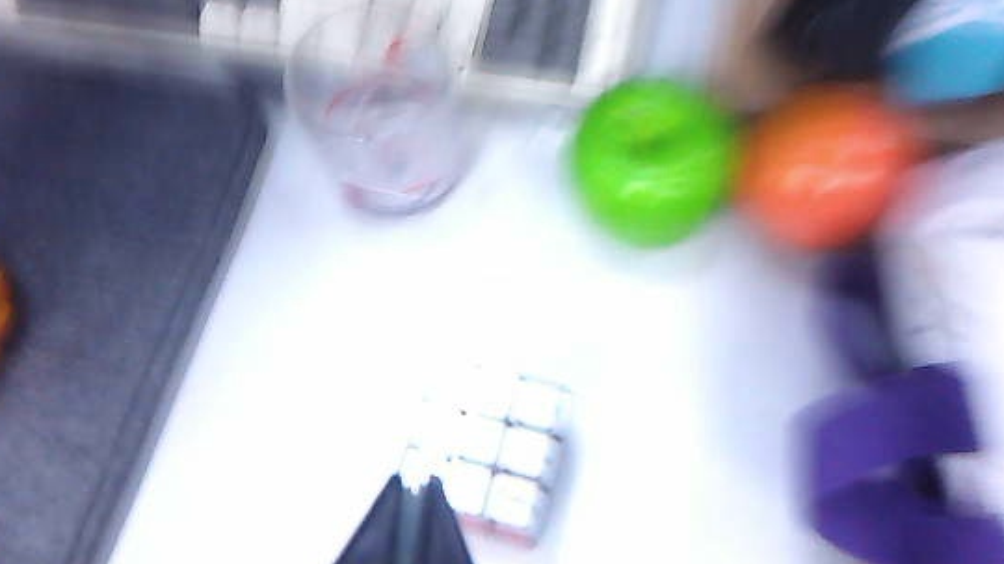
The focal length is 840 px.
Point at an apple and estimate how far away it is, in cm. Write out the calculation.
Pixel: (657, 146)
Edges: (594, 216), (709, 101)
Apparent size = sqrt((709 - 594)^2 + (216 - 101)^2) = 163 px
Actual size: about 7.7 cm
Depth = focal length * actual size / apparent size = 840 * 7.7 / 163 = 39.7 cm
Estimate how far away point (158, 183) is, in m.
0.45
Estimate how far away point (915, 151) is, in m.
0.38
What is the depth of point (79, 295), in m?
0.42
